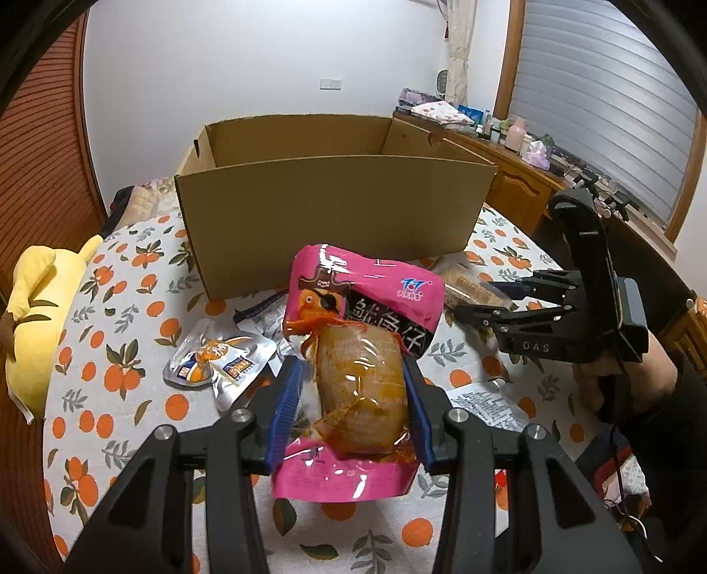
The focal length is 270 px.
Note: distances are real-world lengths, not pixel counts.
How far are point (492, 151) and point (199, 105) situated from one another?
76.55 inches

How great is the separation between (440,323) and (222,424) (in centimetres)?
20.9

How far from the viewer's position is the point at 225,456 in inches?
2.17

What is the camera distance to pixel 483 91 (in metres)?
1.455

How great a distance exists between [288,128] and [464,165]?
263mm

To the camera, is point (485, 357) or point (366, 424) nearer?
point (366, 424)

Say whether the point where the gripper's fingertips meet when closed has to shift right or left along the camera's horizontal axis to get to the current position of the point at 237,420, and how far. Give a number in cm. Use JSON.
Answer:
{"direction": "left", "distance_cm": 3.4}

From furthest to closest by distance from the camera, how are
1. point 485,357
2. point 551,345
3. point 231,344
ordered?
point 485,357 > point 231,344 > point 551,345

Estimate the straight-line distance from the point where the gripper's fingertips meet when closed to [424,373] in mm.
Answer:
94

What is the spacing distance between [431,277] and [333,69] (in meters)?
2.203

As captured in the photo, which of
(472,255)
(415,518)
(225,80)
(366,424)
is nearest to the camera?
(366,424)

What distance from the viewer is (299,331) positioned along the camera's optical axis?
0.377 feet

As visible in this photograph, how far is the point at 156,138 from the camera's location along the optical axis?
1335 mm

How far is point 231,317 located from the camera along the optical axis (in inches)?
8.58

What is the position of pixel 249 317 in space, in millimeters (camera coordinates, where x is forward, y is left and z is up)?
(217, 86, -20)

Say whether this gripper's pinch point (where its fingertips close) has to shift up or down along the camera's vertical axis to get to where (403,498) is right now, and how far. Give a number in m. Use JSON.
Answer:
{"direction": "down", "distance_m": 0.092}

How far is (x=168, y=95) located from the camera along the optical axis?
1159 mm

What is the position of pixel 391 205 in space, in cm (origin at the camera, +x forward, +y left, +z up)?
(23.0, -3.5, 7.7)

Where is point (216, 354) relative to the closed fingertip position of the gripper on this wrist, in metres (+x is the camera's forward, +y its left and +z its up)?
(0.040, 0.094, -0.008)

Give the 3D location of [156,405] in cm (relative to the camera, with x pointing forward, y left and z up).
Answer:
(14.9, 14.4, -8.3)

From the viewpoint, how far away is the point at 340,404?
0.090 meters

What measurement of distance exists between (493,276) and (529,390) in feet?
0.506

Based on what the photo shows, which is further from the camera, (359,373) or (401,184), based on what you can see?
(401,184)

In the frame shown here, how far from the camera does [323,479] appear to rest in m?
0.077

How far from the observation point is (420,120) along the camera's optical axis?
1708 mm

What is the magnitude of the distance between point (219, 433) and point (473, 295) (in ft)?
0.788

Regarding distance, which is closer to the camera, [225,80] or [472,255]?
[472,255]
